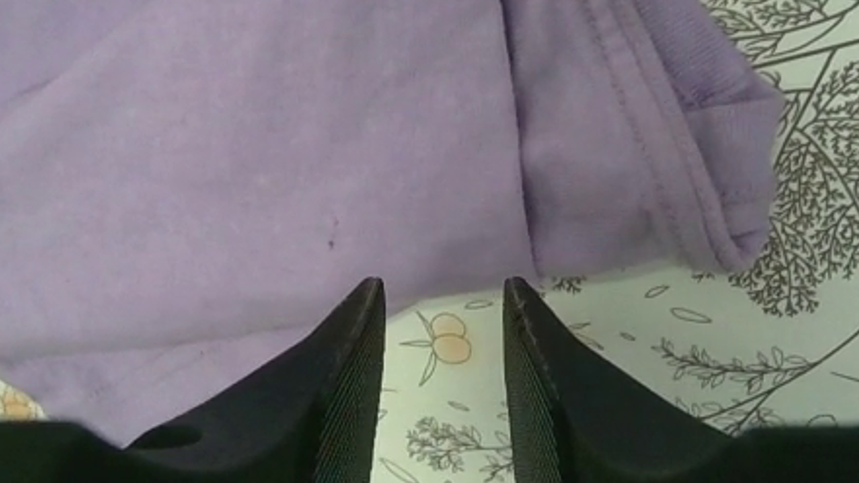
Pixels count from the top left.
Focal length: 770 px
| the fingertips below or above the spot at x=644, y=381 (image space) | above |
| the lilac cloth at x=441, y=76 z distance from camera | 16 cm |
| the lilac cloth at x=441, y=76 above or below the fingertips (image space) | above |
